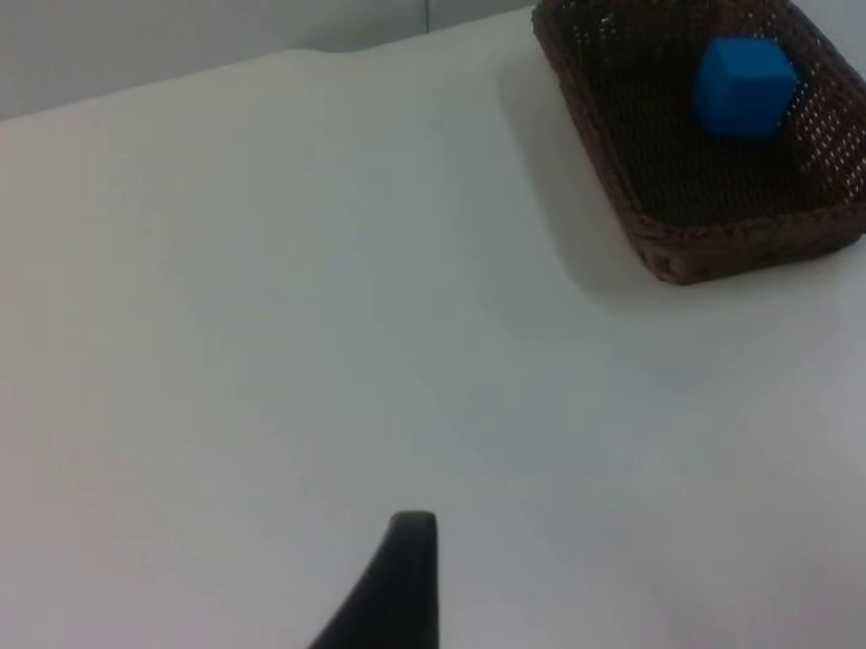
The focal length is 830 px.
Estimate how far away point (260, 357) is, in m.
0.51
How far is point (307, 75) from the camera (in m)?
0.71
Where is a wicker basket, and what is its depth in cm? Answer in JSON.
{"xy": [597, 135], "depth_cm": 53.2}
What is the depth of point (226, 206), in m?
0.60
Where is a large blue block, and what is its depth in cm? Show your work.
Position in the image: (740, 87)
Edge pixels: (739, 139), (753, 37)
Size in pixels = sqrt((753 - 739)^2 + (139 - 37)^2) = 103 px
Real size ≈ 7.1 cm
Depth = focal length * real size / size in pixels = 830 * 7.1 / 103 = 57.2 cm
